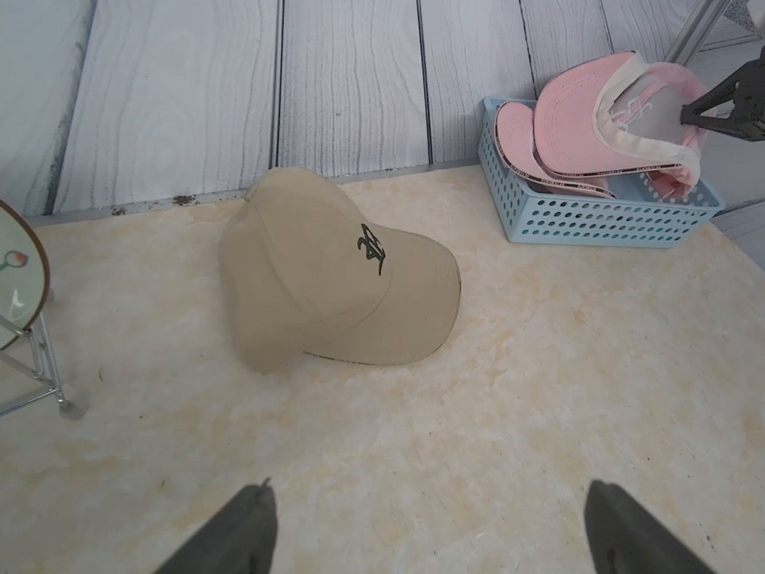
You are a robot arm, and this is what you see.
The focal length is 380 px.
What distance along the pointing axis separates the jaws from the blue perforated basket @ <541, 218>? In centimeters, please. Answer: 37.8 cm from the fingertips.
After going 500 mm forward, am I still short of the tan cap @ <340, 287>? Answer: Nope
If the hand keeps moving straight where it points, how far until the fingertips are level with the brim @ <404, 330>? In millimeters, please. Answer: 257 mm ahead.
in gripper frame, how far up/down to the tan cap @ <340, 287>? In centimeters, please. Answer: The up/down move of the end effector in its own frame that lines it up with the tan cap @ <340, 287> is 6.5 cm down.
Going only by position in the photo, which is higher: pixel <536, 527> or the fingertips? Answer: The fingertips are higher in the photo.
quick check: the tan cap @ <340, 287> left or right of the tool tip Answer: Left.
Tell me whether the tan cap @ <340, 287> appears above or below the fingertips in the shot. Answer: In the shot, the tan cap @ <340, 287> is above the fingertips.
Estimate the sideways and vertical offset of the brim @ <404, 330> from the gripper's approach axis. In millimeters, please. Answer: The in-plane displacement from the gripper axis to the brim @ <404, 330> amounts to 14 mm to the left and 128 mm down.
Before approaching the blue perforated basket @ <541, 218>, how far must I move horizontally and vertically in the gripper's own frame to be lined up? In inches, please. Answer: Aligning the claw with the blue perforated basket @ <541, 218> in the gripper frame takes 5.8 in to the right and 2.4 in down.
